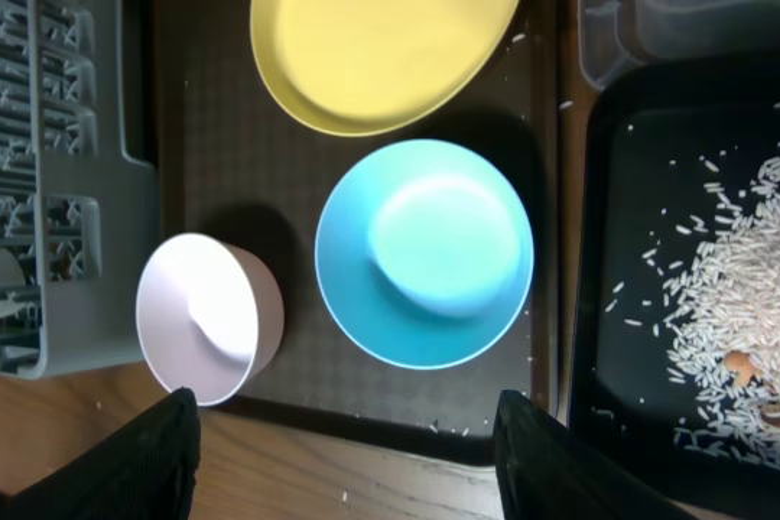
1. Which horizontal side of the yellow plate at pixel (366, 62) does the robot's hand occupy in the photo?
left
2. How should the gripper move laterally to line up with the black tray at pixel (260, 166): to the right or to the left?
left
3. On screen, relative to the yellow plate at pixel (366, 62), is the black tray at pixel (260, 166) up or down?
down
